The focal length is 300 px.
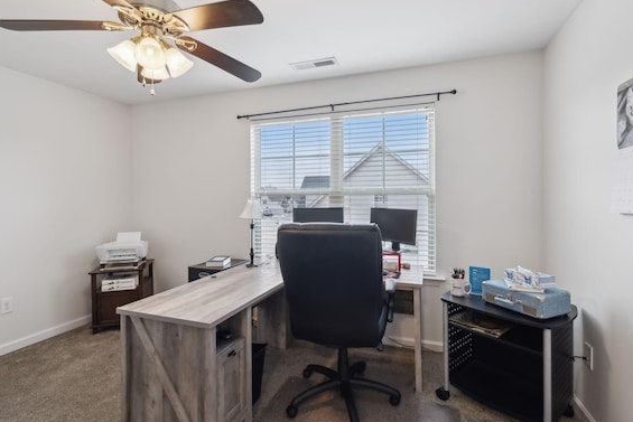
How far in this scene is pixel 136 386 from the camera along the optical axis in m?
1.58

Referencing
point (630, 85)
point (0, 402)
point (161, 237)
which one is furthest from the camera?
point (161, 237)

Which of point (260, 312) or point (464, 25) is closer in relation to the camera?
point (464, 25)

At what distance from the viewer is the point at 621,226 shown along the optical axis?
1486 millimetres

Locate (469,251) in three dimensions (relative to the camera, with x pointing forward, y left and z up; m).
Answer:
(2.59, -1.30, -0.34)

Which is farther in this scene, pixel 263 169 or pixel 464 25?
pixel 263 169

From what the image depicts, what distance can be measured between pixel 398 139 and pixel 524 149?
996mm

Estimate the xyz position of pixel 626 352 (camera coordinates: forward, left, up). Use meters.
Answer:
(1.45, -1.47, -0.67)

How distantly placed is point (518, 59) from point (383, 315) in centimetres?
228

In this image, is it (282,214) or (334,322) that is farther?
(282,214)

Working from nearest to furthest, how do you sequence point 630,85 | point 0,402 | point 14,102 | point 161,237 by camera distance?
point 630,85
point 0,402
point 14,102
point 161,237

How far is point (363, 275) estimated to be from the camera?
5.19 ft

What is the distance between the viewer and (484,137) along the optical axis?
2534mm

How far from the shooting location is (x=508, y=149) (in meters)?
2.47

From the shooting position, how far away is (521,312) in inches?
67.5

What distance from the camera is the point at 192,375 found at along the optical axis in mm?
1466

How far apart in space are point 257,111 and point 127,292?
230 centimetres

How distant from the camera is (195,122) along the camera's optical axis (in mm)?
3467

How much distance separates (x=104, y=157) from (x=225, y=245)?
1728 mm

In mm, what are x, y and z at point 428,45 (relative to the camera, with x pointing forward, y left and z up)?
(2341, -861, 1276)

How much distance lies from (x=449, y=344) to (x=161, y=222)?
3.25 meters

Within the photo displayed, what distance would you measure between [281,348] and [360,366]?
749mm

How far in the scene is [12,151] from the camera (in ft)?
8.86
